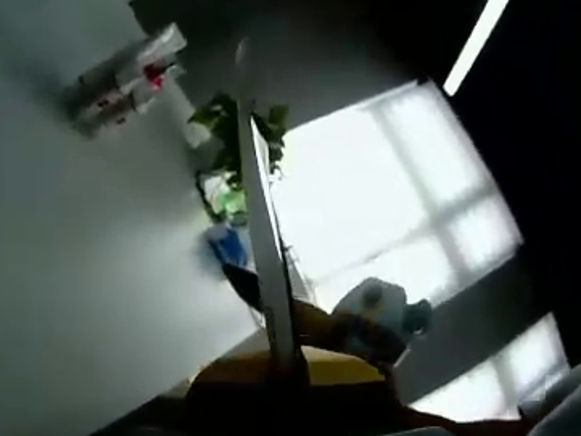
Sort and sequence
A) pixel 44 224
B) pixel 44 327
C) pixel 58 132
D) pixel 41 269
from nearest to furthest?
pixel 44 327 < pixel 41 269 < pixel 44 224 < pixel 58 132

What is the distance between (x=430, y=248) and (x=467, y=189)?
0.622 m

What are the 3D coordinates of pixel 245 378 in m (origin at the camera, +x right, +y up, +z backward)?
(-0.012, -0.044, -0.086)

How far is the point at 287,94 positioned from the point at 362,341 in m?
2.683

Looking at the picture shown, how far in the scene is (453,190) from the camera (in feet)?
8.529

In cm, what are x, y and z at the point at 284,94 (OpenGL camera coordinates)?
(-5.6, 103.1, -271.8)

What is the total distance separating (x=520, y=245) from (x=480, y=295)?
0.602 m

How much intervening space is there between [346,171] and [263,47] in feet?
4.433

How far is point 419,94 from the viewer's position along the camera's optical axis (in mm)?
2769

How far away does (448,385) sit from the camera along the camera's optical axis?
2273 millimetres

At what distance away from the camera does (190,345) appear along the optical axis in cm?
48.1

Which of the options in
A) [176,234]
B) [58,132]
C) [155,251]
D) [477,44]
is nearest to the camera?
[58,132]

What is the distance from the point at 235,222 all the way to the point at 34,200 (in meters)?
1.013

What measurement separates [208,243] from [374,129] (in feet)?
7.208

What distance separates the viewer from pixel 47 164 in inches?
11.75

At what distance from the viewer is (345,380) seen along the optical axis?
0.081m

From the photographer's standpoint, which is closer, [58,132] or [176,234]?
[58,132]

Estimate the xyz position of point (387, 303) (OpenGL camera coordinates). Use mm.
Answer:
(87, -78, -294)

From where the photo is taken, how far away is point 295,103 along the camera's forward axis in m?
2.707

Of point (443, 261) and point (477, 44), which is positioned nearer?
point (477, 44)

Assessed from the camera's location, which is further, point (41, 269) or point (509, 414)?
point (509, 414)

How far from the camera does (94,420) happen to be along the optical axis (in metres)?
0.210

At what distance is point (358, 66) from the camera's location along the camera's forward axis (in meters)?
2.761
